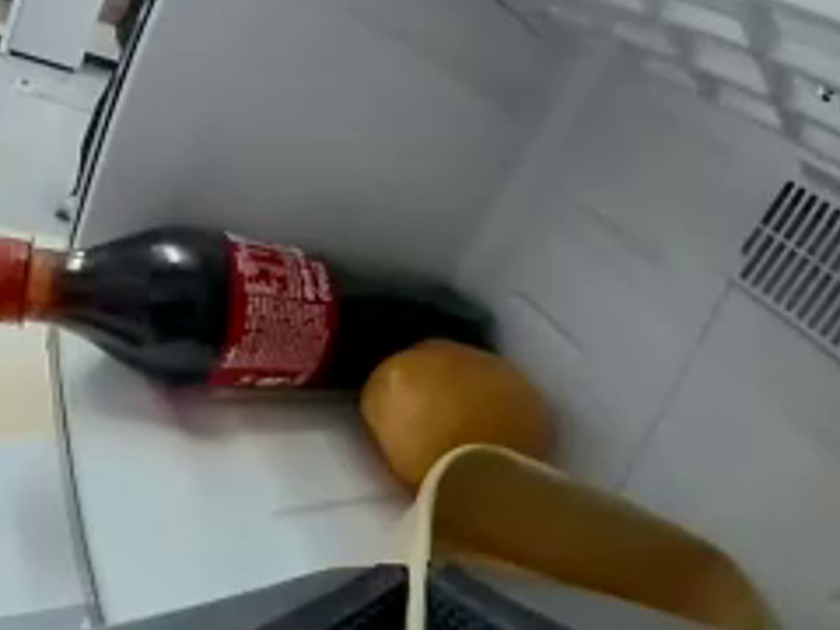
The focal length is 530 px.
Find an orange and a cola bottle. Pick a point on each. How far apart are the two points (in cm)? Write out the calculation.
Orange: at (449, 407), depth ≈ 20.1 cm
Cola bottle: at (204, 313), depth ≈ 18.0 cm
Offset across the image ≈ 9.5 cm
Depth offset = 20.1 - 18.0 = 2.1 cm
Straight-line distance = sqrt(offset across the image^2 + depth offset^2) = sqrt(9.5^2 + 2.1^2) = 9.7 cm
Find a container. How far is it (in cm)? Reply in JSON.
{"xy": [600, 551], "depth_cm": 16.6}
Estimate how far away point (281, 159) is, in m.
0.219
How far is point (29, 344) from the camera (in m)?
0.248
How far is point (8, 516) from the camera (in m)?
0.171
